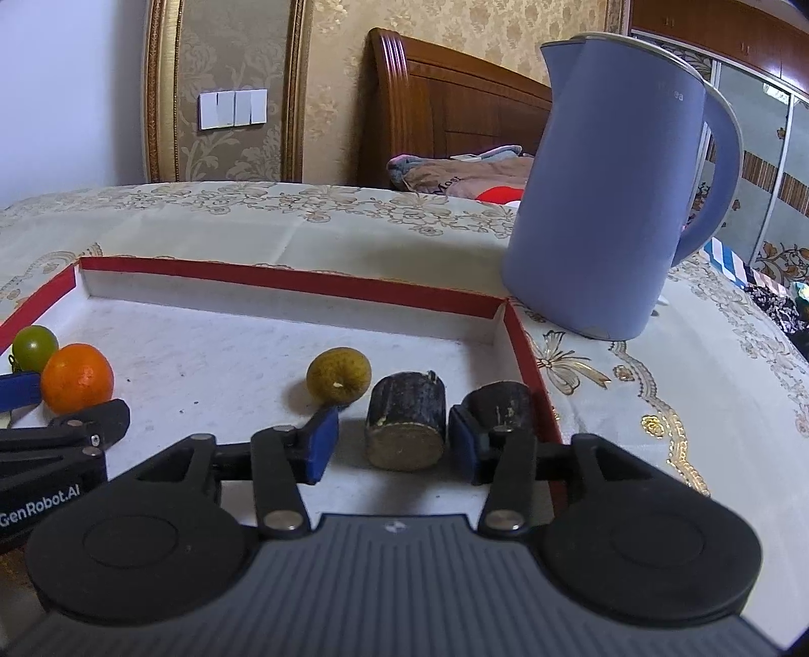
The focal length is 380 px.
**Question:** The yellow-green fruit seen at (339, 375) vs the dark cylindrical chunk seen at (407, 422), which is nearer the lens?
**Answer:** the dark cylindrical chunk

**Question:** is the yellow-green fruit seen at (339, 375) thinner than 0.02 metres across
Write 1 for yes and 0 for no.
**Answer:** 0

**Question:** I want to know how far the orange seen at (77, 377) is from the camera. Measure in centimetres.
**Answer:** around 13.4 centimetres

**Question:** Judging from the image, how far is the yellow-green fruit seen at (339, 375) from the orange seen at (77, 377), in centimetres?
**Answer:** around 13.4 centimetres

